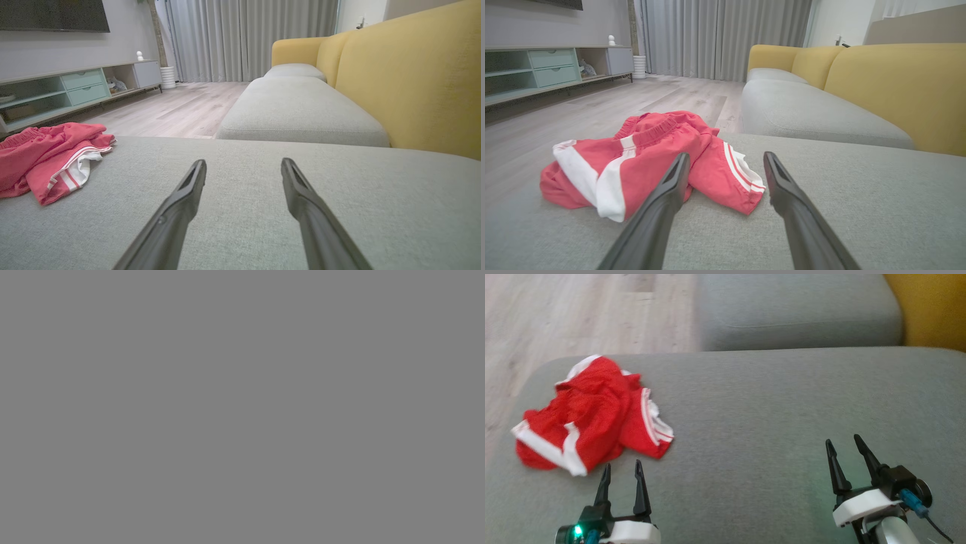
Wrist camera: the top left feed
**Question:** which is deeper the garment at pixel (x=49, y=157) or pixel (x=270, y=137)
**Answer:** pixel (x=270, y=137)

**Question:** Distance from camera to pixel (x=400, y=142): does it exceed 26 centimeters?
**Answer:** Yes.

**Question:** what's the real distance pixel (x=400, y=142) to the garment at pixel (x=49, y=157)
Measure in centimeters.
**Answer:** 84.5

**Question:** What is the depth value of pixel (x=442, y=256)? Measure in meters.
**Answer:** 0.168

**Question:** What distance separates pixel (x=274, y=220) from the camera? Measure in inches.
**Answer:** 8.4

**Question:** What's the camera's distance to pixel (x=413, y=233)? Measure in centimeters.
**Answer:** 19.2

